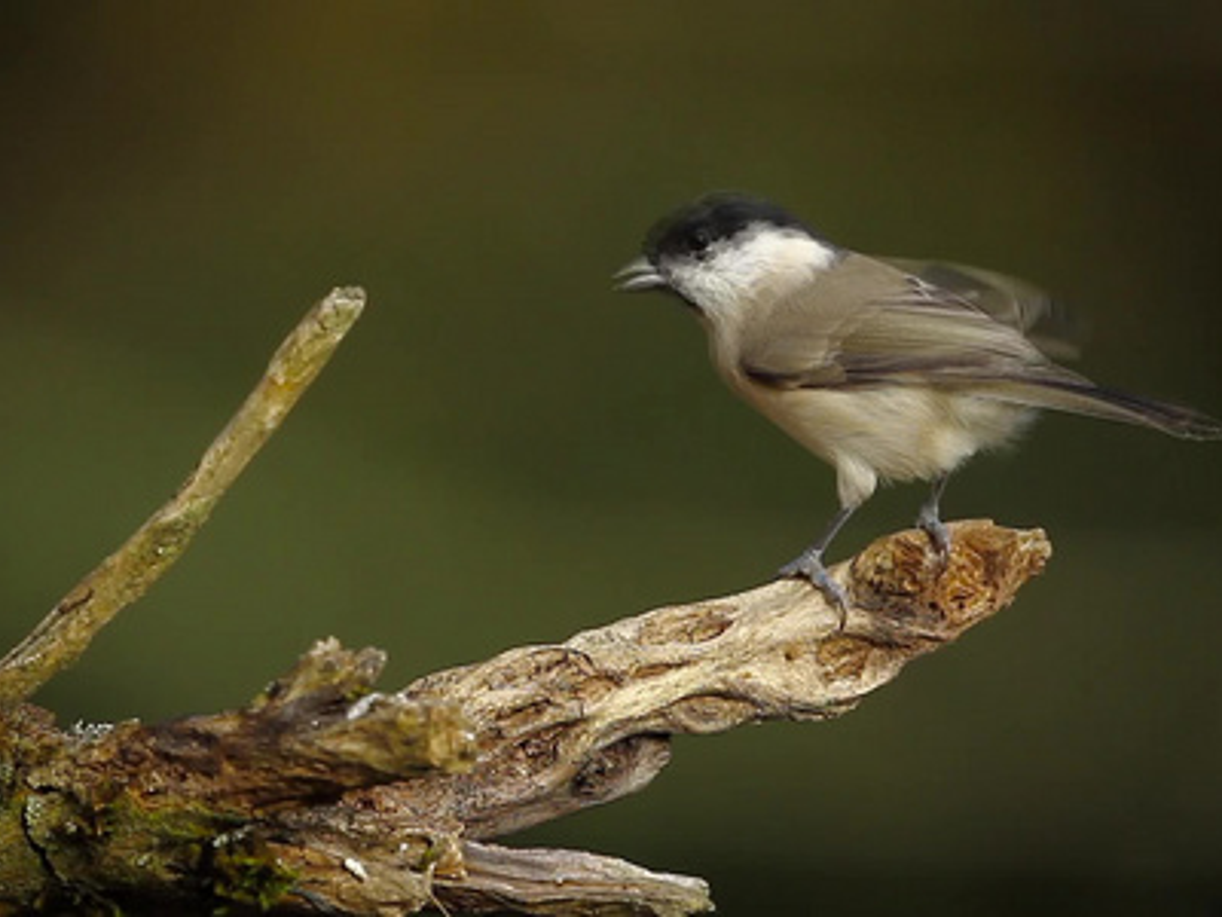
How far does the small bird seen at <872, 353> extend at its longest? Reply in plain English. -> The overall length of the small bird seen at <872, 353> works out to 10.8 cm.
